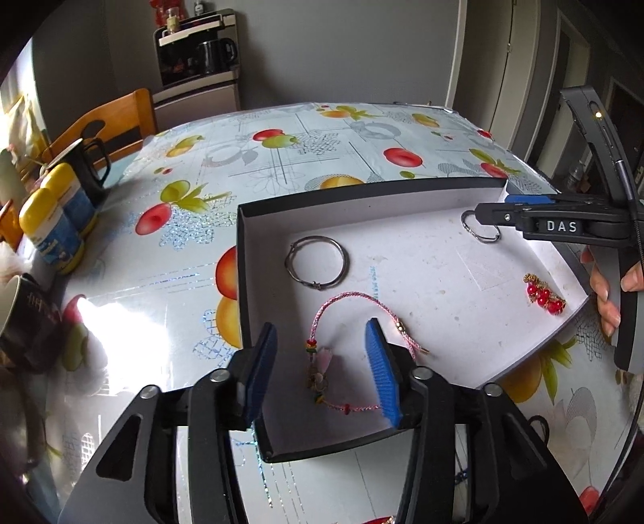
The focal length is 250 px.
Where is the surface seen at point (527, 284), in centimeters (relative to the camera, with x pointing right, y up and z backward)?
(19.2, -1.7, -17.3)

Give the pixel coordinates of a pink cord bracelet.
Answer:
(345,346)

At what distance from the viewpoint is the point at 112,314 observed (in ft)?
0.525

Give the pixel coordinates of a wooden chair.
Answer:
(108, 125)

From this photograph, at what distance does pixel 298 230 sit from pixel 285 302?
66 mm

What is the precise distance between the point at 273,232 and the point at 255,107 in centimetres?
125.6

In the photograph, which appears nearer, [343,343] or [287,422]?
[287,422]

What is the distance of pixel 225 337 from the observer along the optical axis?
0.156 meters

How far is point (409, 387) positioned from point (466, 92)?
2.296 meters

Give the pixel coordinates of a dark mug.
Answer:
(24, 318)

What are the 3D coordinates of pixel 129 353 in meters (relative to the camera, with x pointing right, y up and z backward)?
(-0.150, -0.068, -0.141)

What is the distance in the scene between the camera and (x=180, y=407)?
0.200 ft

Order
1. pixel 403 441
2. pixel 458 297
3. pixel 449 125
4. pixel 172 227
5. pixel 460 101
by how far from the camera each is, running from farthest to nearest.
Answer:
pixel 460 101
pixel 449 125
pixel 172 227
pixel 458 297
pixel 403 441

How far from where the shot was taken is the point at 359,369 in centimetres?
14.1

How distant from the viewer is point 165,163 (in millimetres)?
325

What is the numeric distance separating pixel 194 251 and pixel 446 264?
0.221 m

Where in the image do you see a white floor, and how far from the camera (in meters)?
[423, 258], 0.193 meters

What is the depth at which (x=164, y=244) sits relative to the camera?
21.1cm

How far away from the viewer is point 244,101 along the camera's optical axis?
3.466 ft

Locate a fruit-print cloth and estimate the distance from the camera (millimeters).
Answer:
[281, 153], 313 millimeters

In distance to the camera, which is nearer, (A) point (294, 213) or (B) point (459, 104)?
(A) point (294, 213)

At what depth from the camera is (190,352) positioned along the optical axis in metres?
0.147
